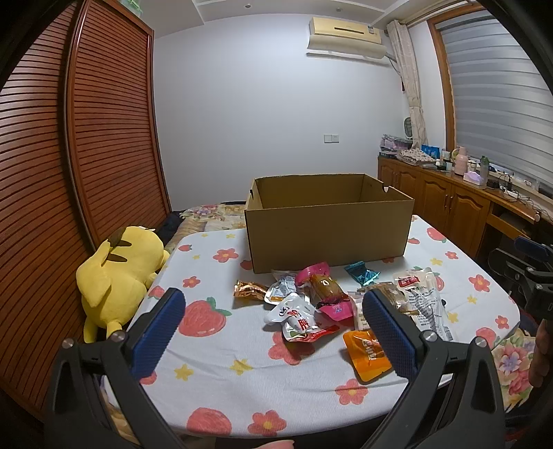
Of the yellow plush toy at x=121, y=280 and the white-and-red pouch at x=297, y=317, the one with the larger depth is the yellow plush toy.
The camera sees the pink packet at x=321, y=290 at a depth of 289 millimeters.
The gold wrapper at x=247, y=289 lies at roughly 309 millimeters from the camera.
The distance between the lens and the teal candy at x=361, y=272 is 334 millimeters.
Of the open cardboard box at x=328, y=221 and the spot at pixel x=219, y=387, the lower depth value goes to the spot at pixel x=219, y=387.
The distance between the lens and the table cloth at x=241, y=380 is 192 millimeters.
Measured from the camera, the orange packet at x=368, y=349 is 197 millimeters away.
